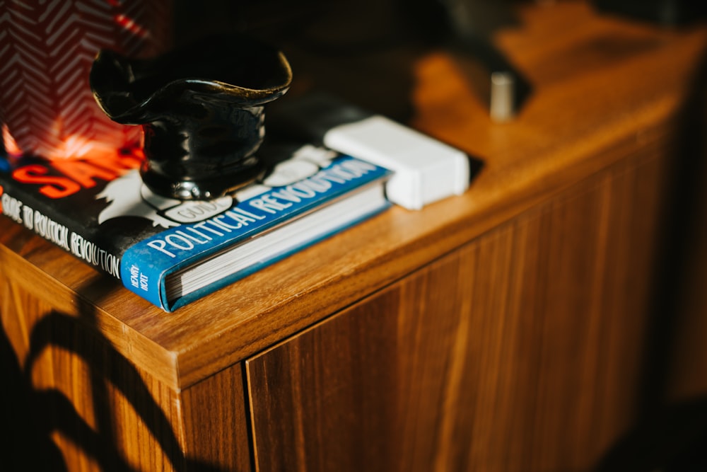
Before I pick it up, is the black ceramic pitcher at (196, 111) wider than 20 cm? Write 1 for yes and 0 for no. 0
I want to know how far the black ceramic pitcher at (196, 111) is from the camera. Depth: 57.2 cm.
